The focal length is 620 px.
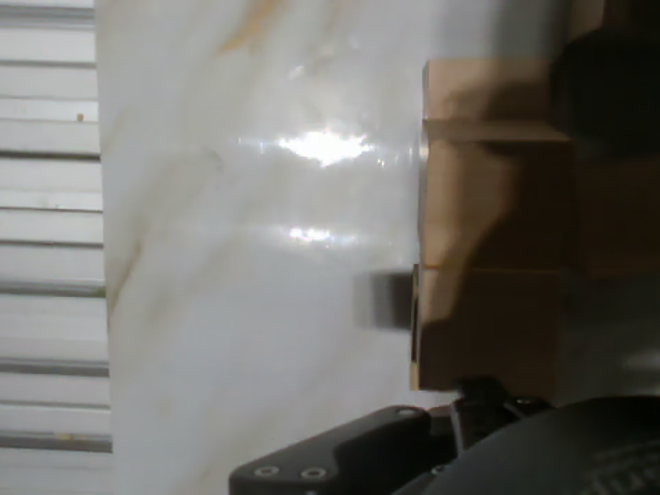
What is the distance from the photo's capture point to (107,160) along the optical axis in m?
0.327

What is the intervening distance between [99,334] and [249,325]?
82 mm

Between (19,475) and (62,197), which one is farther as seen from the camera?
(19,475)

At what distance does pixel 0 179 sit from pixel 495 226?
0.260 m

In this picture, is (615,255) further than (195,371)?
No

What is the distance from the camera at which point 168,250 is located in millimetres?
333

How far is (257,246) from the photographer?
1.075 feet

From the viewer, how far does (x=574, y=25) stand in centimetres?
28.2

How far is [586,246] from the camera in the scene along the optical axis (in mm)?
263

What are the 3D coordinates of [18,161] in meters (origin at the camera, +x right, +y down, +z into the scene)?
(-0.160, -0.044, 0.334)

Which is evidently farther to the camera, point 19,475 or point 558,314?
point 19,475

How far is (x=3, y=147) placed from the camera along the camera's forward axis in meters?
0.333

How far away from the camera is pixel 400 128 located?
1.017 ft

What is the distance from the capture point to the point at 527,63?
0.828 ft

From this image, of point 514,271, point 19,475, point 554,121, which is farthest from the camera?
point 19,475

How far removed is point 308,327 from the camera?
1.091ft

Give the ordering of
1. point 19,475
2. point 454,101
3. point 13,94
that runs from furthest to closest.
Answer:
point 19,475, point 13,94, point 454,101

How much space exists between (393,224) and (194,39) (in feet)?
0.441

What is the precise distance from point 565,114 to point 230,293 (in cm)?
19.4

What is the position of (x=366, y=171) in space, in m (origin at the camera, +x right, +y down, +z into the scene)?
(0.019, -0.039, 0.315)

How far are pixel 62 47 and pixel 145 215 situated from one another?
9.1 centimetres

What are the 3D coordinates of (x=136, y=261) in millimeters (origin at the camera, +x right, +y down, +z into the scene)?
(-101, 8, 335)

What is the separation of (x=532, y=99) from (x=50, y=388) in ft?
0.961
